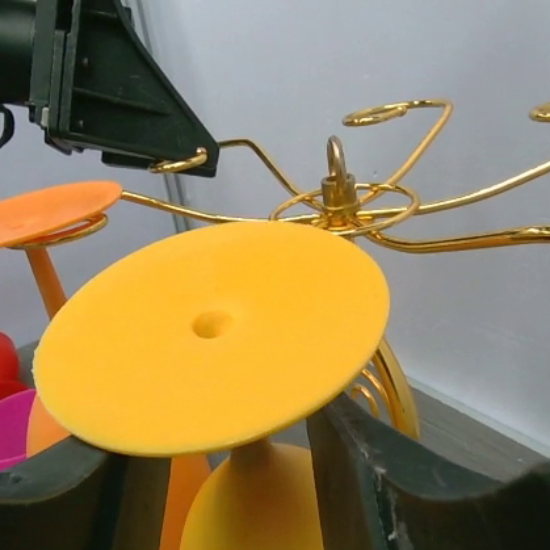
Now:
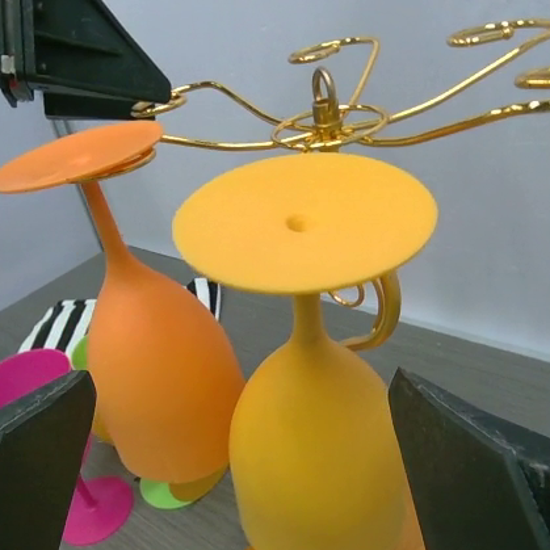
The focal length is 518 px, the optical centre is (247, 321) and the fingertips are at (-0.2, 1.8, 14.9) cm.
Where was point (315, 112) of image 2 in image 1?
[325, 191]
